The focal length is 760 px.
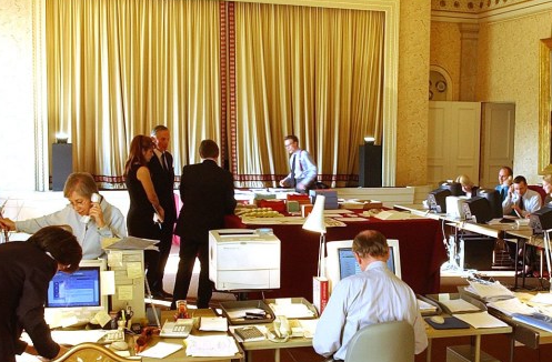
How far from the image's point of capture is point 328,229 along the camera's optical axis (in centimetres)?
752

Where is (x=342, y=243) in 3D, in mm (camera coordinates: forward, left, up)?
(4964, -438, -411)

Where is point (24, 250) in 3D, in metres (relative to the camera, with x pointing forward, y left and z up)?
(3.44, 1.09, -0.31)

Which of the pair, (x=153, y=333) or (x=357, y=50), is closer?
(x=153, y=333)

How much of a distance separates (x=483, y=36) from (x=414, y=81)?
210 cm

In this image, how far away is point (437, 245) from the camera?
25.2ft

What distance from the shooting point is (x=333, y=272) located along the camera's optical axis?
484 cm

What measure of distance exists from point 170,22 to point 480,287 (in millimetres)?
9004

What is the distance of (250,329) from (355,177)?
32.5 feet

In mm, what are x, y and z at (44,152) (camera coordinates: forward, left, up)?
(12447, 3622, 437)

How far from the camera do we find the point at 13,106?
40.6 ft

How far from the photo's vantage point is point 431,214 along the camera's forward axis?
9361 mm

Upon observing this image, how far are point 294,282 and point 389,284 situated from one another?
11.7 feet

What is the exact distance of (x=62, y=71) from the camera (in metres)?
12.8

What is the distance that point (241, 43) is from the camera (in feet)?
44.0

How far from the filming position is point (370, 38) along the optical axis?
13875 mm

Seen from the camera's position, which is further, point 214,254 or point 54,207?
point 54,207

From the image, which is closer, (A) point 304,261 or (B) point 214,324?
(B) point 214,324

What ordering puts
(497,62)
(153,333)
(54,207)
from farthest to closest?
(497,62), (54,207), (153,333)

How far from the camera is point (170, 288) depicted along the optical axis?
28.4ft

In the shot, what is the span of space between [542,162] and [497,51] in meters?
2.65

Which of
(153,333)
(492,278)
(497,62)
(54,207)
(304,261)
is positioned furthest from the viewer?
(497,62)

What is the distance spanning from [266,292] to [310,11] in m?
7.24
